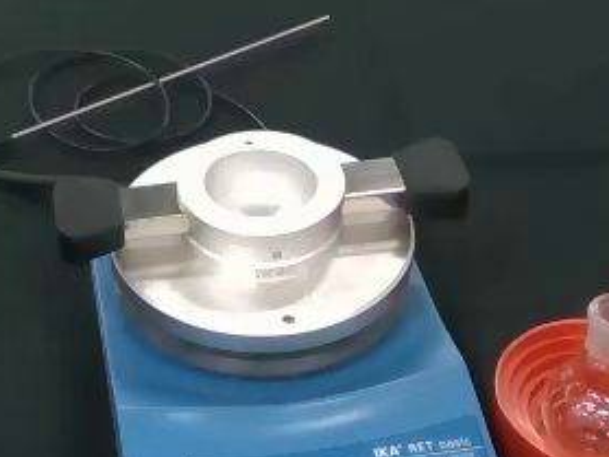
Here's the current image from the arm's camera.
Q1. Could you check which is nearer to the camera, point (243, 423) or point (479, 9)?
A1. Point (243, 423).

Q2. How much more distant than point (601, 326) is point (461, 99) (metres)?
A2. 0.285 meters.

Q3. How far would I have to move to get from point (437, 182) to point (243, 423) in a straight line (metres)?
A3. 0.141 meters.

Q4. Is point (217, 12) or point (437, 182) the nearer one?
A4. Point (437, 182).

